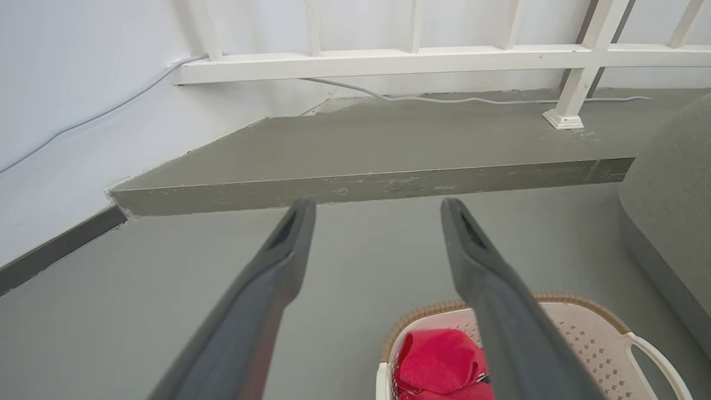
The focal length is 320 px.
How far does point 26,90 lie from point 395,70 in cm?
59.3

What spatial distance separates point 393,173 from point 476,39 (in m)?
0.493

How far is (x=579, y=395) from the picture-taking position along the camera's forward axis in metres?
0.052

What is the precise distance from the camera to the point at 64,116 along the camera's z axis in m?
0.506

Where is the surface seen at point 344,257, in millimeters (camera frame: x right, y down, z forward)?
(-21, 106, 587)

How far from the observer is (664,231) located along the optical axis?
0.431 metres

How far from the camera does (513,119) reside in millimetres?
770

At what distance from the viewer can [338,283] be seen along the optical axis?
1.803ft

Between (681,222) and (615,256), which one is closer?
(681,222)

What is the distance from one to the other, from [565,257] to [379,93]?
1.971ft

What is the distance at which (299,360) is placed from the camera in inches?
18.38

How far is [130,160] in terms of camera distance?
621 millimetres

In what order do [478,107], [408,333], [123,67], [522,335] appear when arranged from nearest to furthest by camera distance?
[522,335] < [408,333] < [123,67] < [478,107]

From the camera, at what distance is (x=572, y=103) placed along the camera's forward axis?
705mm

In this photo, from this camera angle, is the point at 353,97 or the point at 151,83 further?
the point at 353,97

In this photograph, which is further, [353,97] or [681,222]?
[353,97]

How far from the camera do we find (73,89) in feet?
1.630

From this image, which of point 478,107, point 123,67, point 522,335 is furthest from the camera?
point 478,107

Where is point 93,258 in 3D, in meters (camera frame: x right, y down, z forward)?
(-0.496, 0.111, 0.606)

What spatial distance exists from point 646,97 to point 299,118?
38.41 inches

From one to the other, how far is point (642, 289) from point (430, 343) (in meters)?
0.420

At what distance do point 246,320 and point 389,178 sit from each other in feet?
1.934

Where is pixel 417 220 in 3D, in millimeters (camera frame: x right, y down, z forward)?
(125, 40, 641)
